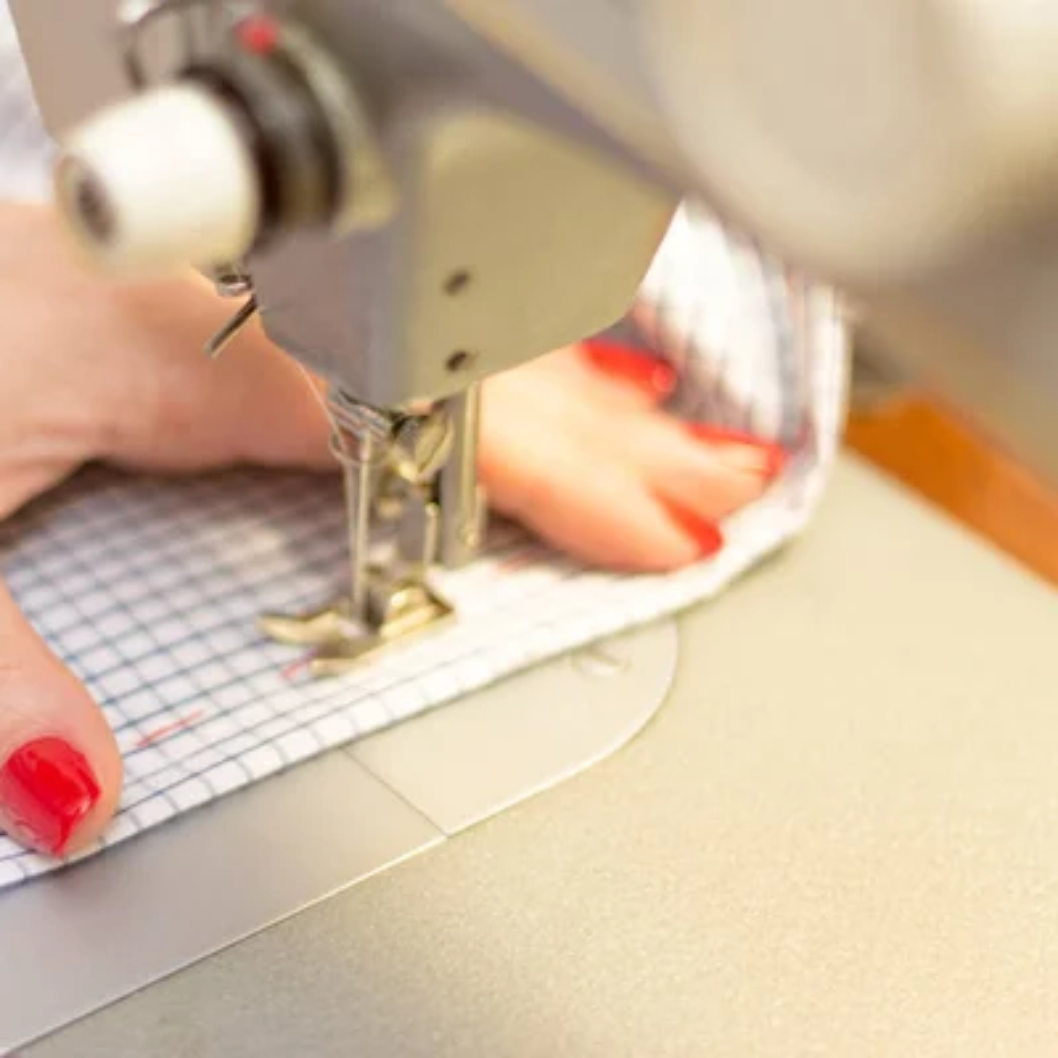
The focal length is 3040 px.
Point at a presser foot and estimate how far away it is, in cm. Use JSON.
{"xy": [366, 633], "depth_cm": 47.7}
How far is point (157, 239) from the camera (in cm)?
35.7
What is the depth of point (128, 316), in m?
0.50
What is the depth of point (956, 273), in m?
0.31
